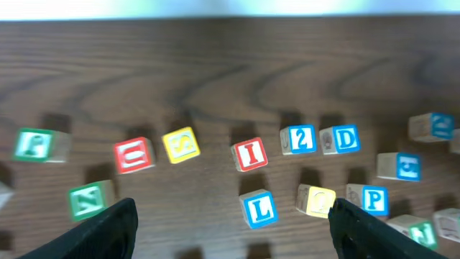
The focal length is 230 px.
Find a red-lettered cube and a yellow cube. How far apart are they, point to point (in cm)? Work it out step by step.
Red-lettered cube: at (133, 150), depth ≈ 22.7 cm
Yellow cube: at (180, 140), depth ≈ 23.5 cm
Gap across the image ≈ 4.5 cm
Depth gap = 23.5 − 22.7 = 0.8 cm
Distance = √(gap across the image² + depth gap²) = √(4.5² + 0.8²) = 4.6 cm
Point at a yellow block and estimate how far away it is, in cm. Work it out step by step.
Position in the image: (321, 195)
Edges: (318, 217), (323, 188)
Span in pixels = √((323 − 318)² + (217 − 188)²) = 29 px
True span ≈ 3.1 cm
Distance = focal length × true span ÷ span in pixels = 230 × 3.1 ÷ 29 = 24.6 cm
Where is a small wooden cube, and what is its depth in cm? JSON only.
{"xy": [412, 226], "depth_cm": 25.6}
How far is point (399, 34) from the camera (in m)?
0.327
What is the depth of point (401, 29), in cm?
32.9
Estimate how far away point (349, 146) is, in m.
0.260
